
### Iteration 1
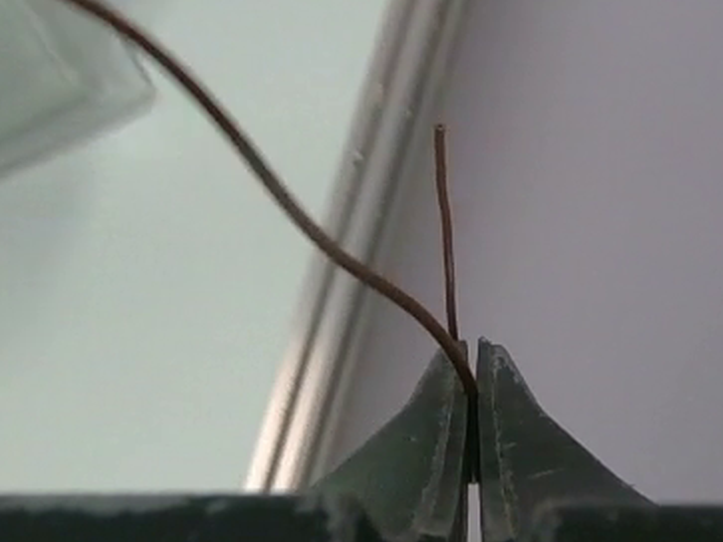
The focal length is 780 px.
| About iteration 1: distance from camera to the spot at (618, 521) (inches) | 1.3 |

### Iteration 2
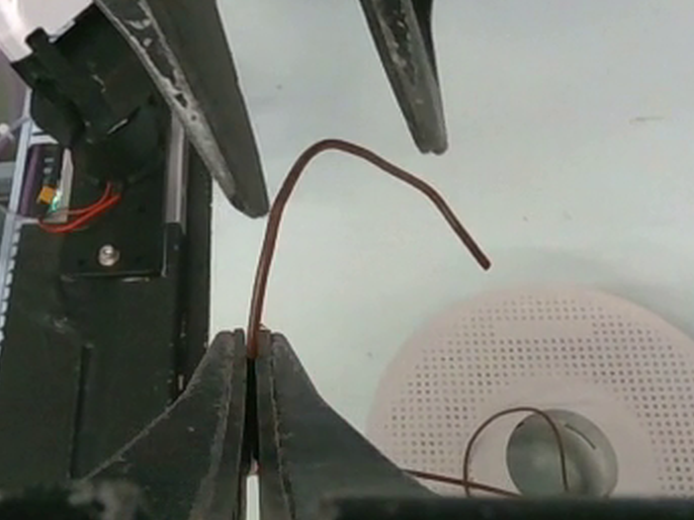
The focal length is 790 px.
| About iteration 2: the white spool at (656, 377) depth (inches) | 17.0 |

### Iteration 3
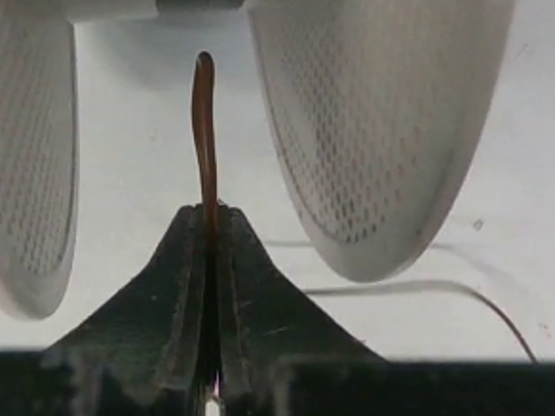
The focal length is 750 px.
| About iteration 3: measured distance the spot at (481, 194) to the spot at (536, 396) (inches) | 10.9 |

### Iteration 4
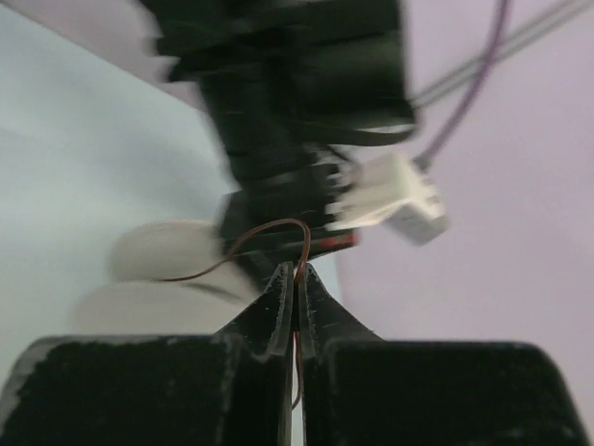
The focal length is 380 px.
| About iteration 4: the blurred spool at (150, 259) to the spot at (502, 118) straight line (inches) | 26.2 |
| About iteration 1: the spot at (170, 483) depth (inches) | 14.6 |
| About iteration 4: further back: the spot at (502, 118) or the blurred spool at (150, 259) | spot at (502, 118) |
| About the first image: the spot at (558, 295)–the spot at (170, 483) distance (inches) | 7.8 |
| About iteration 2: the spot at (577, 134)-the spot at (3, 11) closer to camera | spot at (3, 11) |
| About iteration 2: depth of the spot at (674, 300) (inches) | 20.7 |
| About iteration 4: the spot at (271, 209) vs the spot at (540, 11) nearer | spot at (271, 209) |
